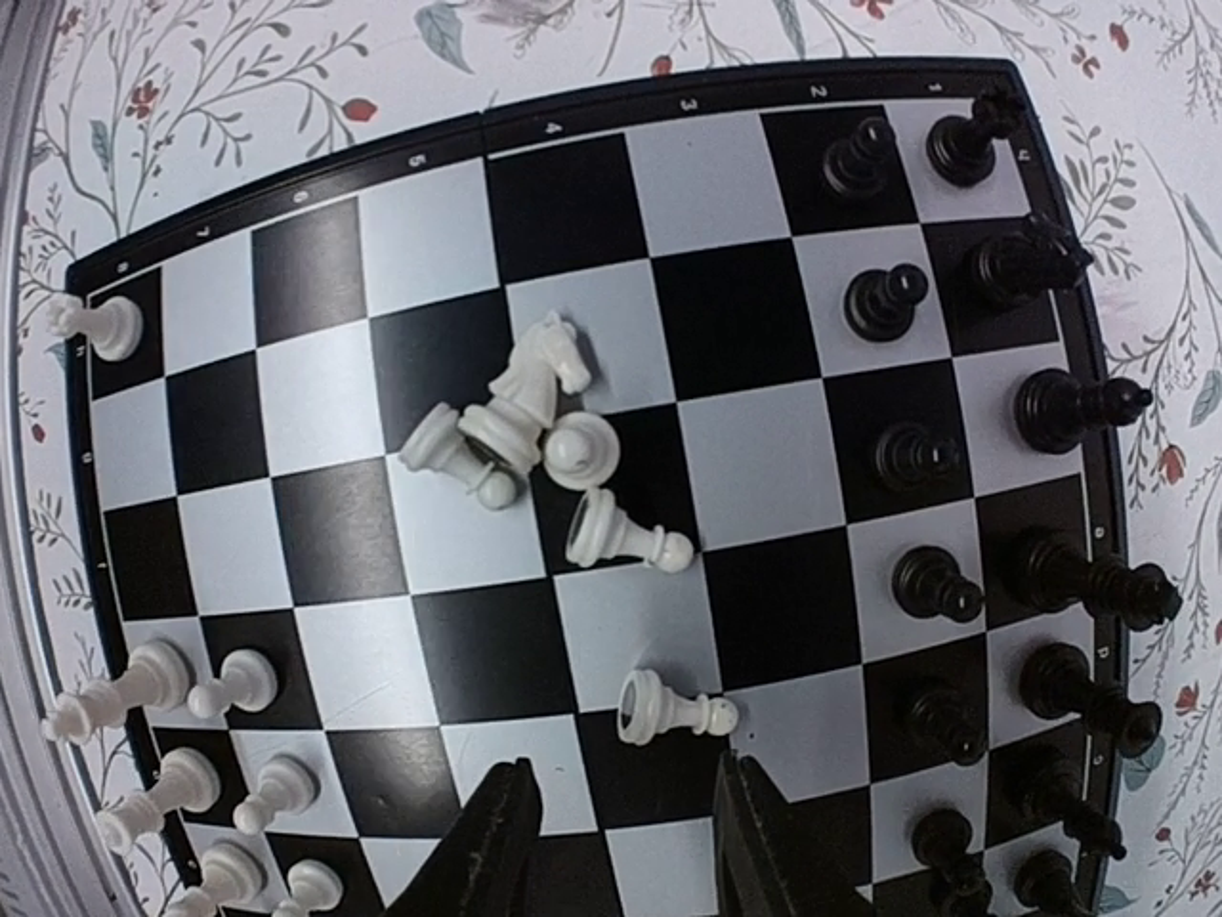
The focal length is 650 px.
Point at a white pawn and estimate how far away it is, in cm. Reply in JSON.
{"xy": [652, 707], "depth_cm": 12.0}
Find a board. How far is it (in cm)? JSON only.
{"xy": [354, 291], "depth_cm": 13.8}
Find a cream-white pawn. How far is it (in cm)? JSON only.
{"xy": [604, 533], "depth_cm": 12.0}
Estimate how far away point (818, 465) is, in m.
0.131
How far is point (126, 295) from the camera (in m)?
0.143
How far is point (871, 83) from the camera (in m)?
0.131
